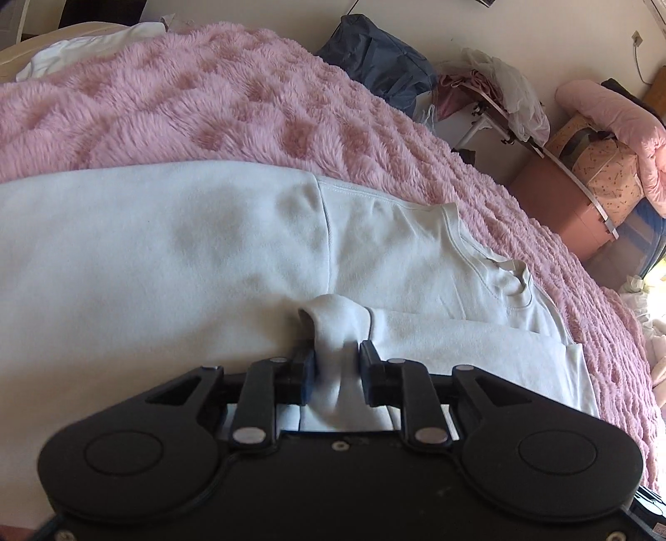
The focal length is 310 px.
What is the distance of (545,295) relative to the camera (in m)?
0.41

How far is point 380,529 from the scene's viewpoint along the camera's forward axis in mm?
37

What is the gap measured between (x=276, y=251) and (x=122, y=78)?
0.715ft

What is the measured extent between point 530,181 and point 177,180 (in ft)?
5.64

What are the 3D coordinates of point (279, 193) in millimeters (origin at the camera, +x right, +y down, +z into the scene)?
(-44, -55, 213)

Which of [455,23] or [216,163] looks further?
[455,23]

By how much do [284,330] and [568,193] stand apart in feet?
5.03

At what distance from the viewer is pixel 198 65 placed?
0.884ft

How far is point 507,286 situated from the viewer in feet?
1.09

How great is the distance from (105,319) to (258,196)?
126 mm

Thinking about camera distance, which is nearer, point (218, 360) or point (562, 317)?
point (218, 360)

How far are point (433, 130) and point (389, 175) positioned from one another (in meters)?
1.20

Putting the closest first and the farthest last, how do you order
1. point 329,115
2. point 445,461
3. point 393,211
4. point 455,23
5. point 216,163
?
point 445,461 → point 216,163 → point 393,211 → point 329,115 → point 455,23

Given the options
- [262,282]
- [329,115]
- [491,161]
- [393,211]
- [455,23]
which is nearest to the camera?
[262,282]

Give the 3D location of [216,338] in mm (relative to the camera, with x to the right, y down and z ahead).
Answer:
(-57, 31, 132)

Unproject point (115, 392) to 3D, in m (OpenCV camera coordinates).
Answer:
(-0.089, 0.048, 0.091)

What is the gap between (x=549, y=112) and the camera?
4.265ft

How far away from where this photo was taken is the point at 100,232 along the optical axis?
0.389 feet

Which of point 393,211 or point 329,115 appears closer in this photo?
point 393,211

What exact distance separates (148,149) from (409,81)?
1277 mm

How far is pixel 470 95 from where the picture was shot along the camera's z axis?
123.3 cm

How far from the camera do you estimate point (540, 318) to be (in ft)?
1.12

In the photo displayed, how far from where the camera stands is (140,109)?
0.584 ft
